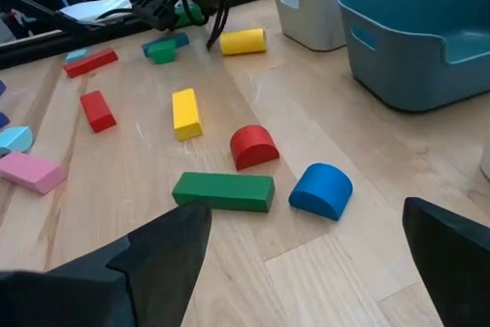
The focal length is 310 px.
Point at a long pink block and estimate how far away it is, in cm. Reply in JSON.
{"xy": [37, 175], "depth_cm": 27.4}
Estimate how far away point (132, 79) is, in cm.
43.6
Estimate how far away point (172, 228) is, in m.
0.078
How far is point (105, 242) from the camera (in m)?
0.225
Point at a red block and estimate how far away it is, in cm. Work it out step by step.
Location: (252, 147)
Endpoints: (231, 151), (272, 139)
Apparent size = sqrt((272 - 231)^2 + (151 - 139)^2) = 43 px
Actual size: about 3.6 cm
Distance = focal length * actual size / apparent size = 310 * 3.6 / 43 = 26.0 cm
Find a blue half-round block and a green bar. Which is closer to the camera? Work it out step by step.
Blue half-round block: at (319, 196), depth: about 20.3 cm
Green bar: at (235, 192), depth: about 22.5 cm
Compare the depths: 20.3 < 22.5
Answer: blue half-round block
